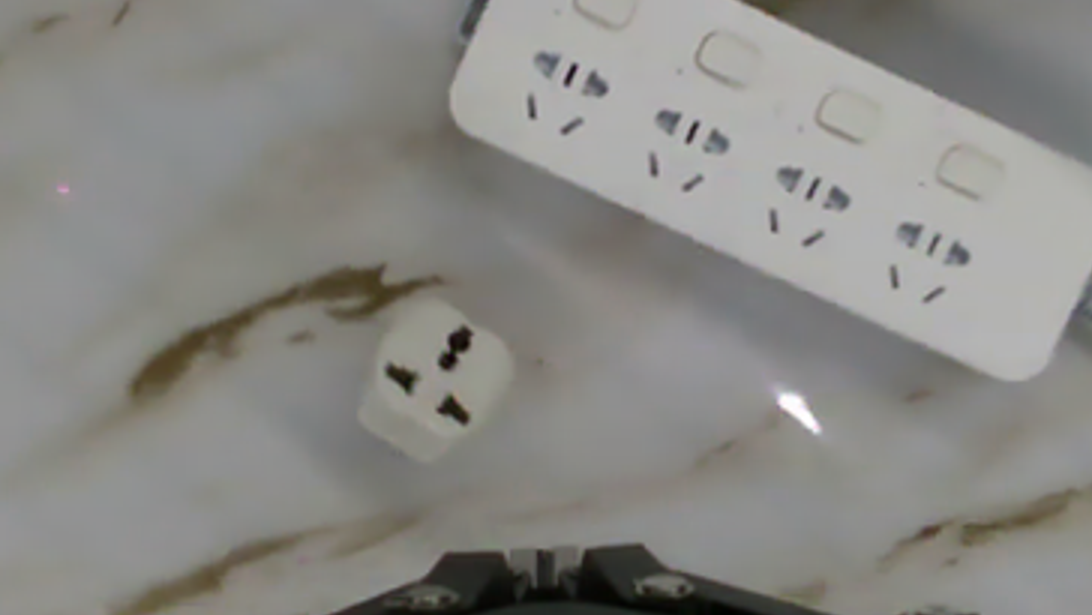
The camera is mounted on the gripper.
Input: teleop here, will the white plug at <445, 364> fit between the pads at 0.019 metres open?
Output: No.
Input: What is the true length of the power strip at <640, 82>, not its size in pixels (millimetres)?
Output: It's about 209 millimetres long.
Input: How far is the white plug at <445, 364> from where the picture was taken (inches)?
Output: Depth: 17.1 inches.
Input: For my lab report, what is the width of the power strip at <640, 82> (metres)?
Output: Best guess: 0.073 metres.
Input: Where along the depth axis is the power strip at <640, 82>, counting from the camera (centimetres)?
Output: It's about 42.6 centimetres away.
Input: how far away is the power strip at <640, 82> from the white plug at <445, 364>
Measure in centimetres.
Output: They're about 11.0 centimetres apart.
